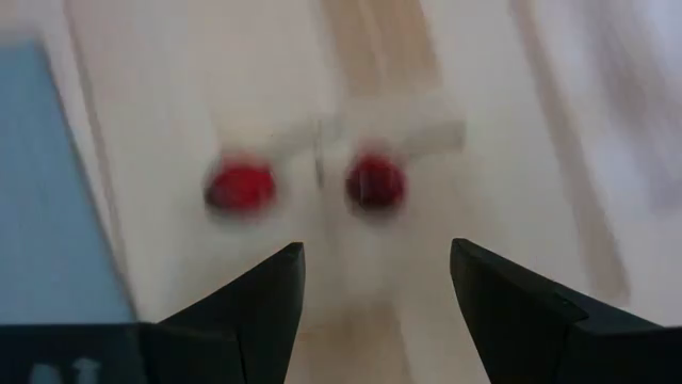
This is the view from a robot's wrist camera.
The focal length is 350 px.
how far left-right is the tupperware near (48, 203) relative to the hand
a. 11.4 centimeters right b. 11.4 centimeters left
b. 11.4 centimeters left
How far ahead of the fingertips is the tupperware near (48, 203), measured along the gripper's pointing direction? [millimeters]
14 millimeters
